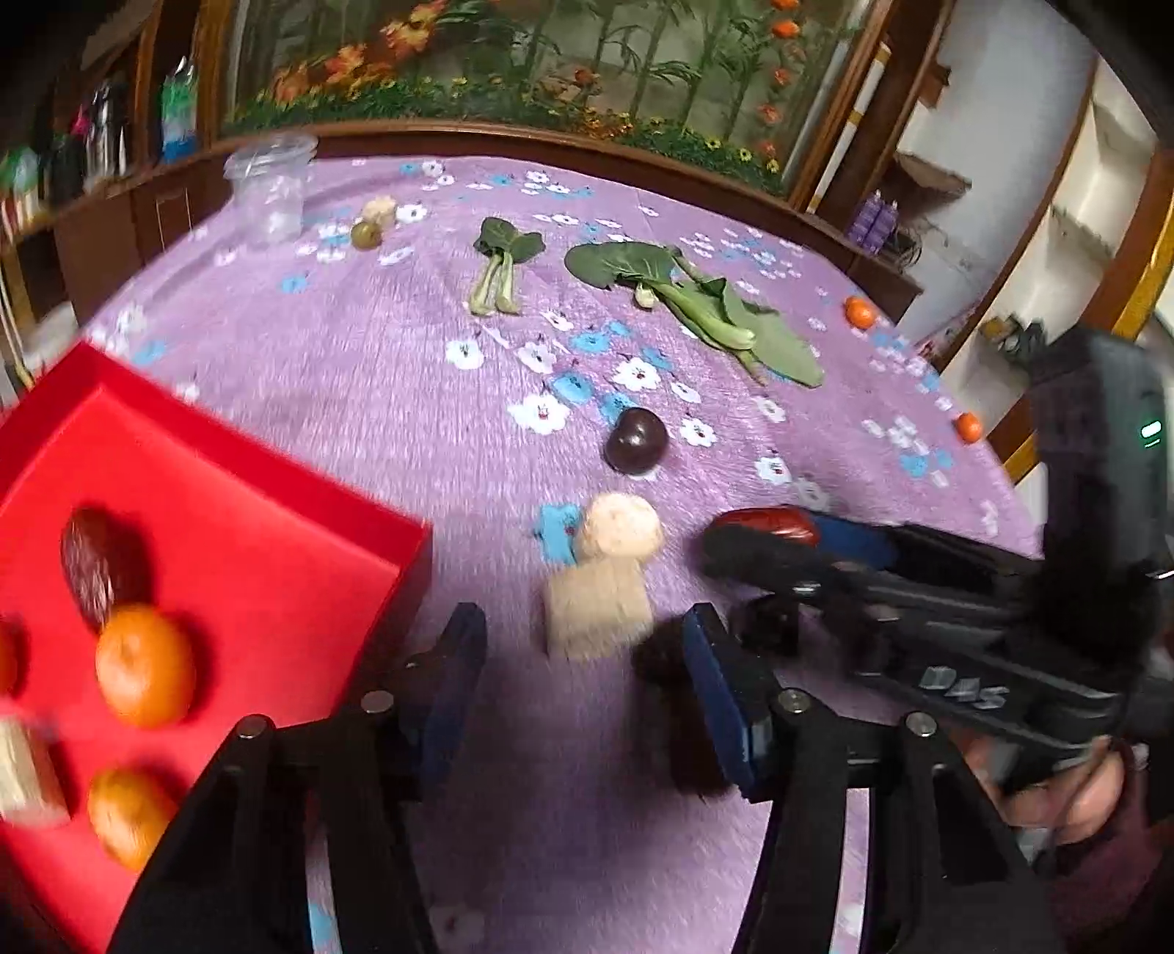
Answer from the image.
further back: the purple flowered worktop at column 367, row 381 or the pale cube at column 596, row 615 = The purple flowered worktop.
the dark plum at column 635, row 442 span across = 25 mm.
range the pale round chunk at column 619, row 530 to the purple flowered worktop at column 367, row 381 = 137 mm.
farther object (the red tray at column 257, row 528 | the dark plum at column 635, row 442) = The dark plum.
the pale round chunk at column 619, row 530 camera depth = 156 mm.
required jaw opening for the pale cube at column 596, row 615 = 30 mm.
